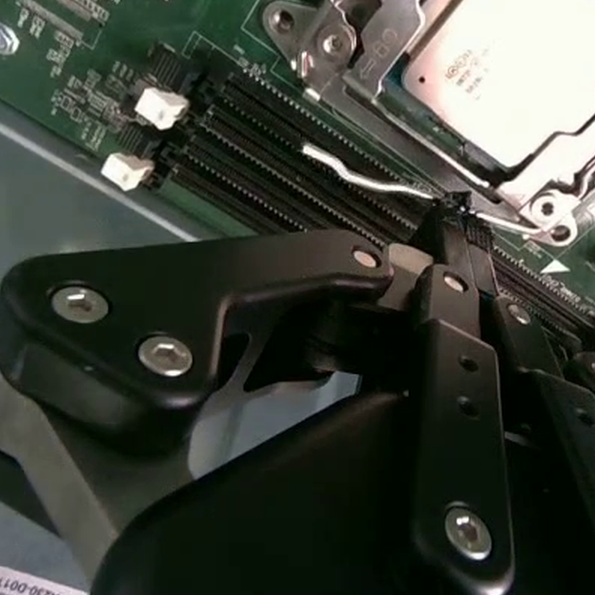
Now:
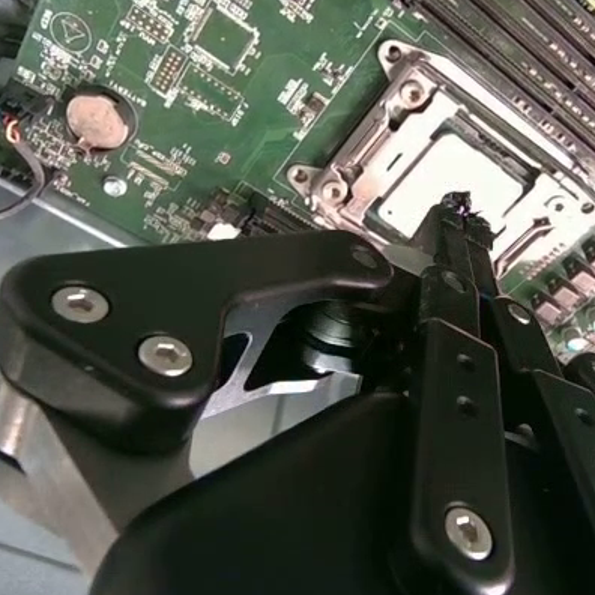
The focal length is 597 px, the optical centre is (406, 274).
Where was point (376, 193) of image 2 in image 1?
[401, 45]
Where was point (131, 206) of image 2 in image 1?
[29, 74]
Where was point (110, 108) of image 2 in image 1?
out of view
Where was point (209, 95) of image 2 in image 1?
out of view
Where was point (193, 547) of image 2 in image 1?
on the gripper
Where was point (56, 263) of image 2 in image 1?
on the gripper
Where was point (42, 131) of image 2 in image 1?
out of view
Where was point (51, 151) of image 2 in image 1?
out of view
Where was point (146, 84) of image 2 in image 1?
out of view
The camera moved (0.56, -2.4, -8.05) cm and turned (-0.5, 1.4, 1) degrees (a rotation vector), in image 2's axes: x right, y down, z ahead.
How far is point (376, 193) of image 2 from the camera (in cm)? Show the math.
In image 1: (401, 45)
Lens distortion: small
Corrected for the turn = (401, 45) rotated by (0.5, -1.4, -1) degrees = (382, 39)
Parallax in y = 39 − 193 = -154 px
Pixels from centre = 39 − 274 = -235 px
Depth = (focal length × move down − pixels from centre × move ahead) / parallax = (597 × (-2.4) − (-235) × (-8.05)) / (-154) = (-1432.8 − 1891.75) / (-154) = -3324.55 / (-154) = 21.6 cm
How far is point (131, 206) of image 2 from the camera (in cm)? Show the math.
In image 1: (29, 74)
Lens distortion: too large to triangulate
Depth by eye ≈ 22.7 cm
